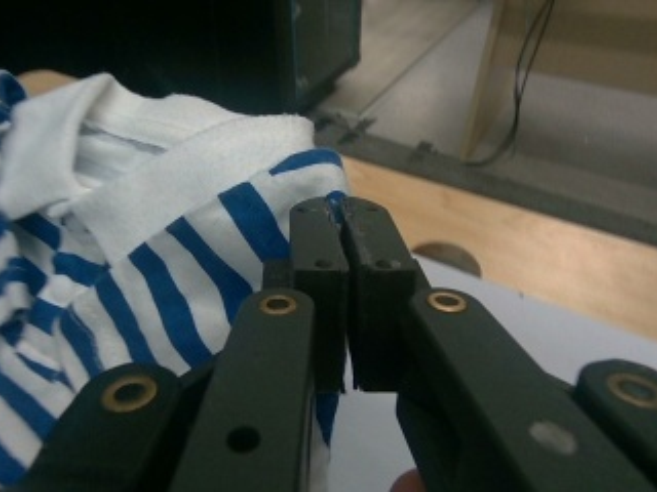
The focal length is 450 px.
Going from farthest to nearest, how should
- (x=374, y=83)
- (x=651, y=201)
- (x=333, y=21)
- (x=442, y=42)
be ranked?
(x=442, y=42), (x=374, y=83), (x=333, y=21), (x=651, y=201)

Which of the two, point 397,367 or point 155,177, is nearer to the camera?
point 397,367

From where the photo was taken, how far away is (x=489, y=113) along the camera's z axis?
154.2cm

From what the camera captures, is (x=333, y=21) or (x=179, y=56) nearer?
(x=179, y=56)

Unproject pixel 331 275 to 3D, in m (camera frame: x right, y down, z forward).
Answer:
(0.000, 0.005, 0.079)

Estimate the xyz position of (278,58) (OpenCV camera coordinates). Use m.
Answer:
(-0.162, -0.602, 1.419)

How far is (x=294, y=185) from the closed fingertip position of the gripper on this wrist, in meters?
0.03

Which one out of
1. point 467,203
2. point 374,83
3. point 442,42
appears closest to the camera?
point 467,203

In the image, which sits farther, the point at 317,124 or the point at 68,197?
the point at 317,124

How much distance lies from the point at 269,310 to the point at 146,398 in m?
0.02

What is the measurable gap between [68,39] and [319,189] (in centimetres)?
148.5

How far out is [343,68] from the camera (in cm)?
189.9

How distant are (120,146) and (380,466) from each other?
6.58 inches

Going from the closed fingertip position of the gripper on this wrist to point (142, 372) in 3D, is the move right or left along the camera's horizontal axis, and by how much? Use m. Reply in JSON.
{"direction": "left", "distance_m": 0.027}

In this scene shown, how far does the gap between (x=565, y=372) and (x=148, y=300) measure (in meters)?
0.20

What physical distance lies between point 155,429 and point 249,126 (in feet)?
0.33

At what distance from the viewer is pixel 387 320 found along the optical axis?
81mm

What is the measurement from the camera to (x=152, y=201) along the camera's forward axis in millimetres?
131

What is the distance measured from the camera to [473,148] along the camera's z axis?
63.68 inches

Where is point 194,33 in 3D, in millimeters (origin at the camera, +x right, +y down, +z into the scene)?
(-397, -627, 1289)

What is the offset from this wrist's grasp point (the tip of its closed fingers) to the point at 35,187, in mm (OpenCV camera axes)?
(-109, -28, 44)

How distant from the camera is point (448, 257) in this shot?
0.31 m

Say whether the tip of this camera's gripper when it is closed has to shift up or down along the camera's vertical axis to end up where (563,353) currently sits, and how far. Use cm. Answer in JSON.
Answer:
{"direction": "down", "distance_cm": 4.8}

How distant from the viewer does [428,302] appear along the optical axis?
74 millimetres

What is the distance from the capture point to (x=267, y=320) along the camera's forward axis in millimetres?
68

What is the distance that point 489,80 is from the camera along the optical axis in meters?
1.35

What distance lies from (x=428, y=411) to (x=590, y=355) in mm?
197
